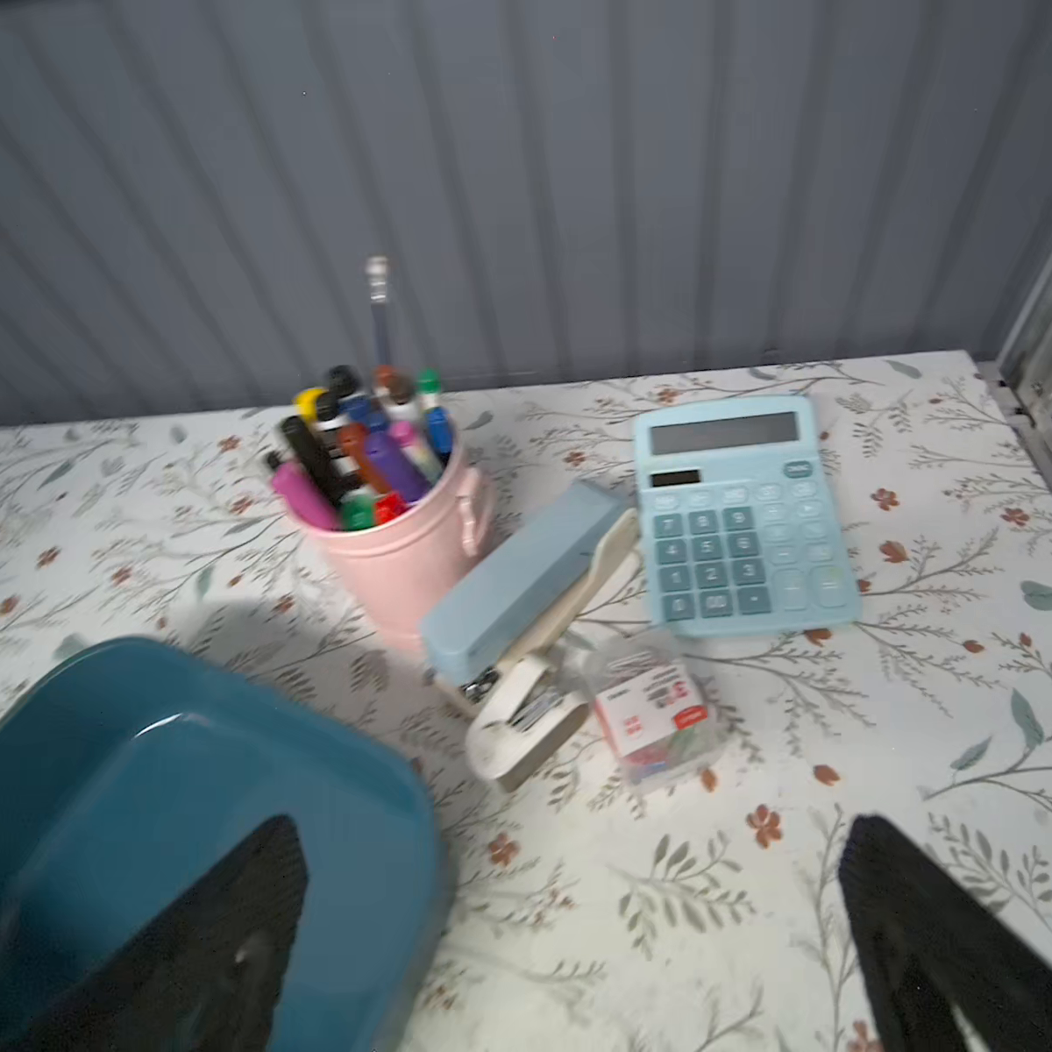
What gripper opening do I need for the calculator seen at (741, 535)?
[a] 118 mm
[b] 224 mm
a
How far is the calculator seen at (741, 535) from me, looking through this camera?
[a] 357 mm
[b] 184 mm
a
